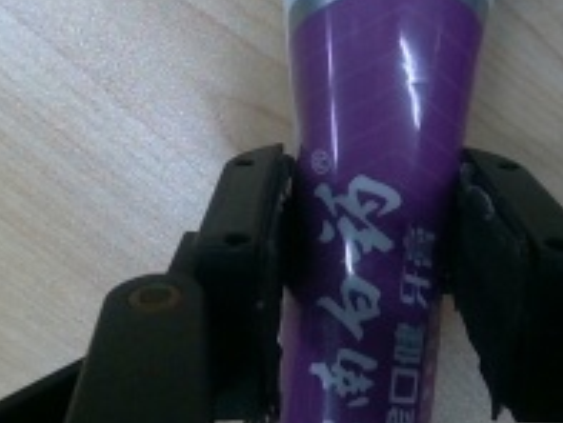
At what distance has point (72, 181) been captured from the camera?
0.121 m

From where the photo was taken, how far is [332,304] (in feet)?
0.265

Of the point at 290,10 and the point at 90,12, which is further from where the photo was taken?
the point at 90,12

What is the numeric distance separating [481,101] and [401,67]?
0.145ft

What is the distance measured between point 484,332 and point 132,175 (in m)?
0.070

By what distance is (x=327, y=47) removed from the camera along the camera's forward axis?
74 millimetres

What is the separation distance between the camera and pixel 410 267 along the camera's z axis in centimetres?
8.0

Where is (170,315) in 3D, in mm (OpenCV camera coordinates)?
(-12, 11, 68)

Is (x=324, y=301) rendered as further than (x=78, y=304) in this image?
No

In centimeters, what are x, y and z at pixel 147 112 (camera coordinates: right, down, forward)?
(-2.5, -1.8, 11.5)

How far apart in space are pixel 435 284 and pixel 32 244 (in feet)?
0.269

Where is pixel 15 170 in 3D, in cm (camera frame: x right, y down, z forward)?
(-5.1, -0.8, 12.1)

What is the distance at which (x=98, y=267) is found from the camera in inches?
4.96

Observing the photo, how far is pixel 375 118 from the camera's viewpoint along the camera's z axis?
7.4 cm

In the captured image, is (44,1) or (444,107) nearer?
(444,107)

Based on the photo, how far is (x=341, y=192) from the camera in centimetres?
7.7

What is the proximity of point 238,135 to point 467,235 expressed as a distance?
48mm

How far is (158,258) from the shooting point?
12.4 cm

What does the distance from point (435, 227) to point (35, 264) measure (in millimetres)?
84

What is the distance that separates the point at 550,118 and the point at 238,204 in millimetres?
65

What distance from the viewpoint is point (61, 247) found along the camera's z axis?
0.411 ft
